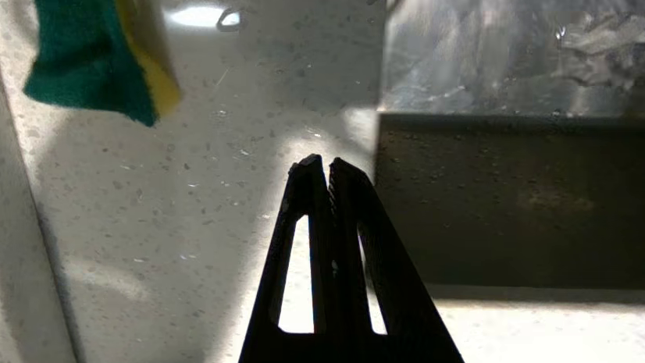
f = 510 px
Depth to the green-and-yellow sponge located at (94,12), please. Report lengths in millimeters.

185 mm

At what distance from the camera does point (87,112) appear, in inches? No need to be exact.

9 in

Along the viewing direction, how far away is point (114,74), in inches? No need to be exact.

8 in

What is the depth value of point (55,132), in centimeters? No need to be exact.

24 cm

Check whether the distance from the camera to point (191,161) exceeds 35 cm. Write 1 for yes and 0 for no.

0

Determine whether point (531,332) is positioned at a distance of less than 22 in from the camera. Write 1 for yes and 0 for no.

1

